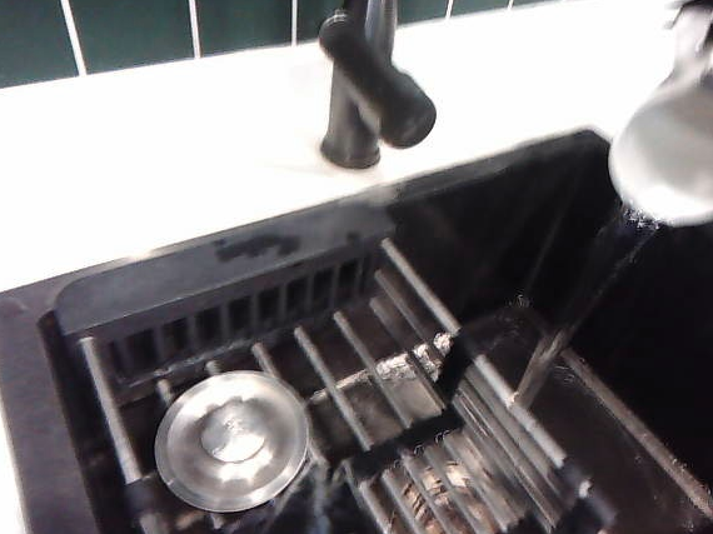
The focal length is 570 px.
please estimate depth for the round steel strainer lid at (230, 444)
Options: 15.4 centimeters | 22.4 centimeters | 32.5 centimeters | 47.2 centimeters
32.5 centimeters
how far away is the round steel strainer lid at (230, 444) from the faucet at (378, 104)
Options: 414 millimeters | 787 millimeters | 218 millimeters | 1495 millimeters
218 millimeters
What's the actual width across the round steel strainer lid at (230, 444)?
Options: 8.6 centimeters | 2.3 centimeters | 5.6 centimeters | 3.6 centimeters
8.6 centimeters
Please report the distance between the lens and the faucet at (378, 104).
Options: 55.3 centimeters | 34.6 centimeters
34.6 centimeters
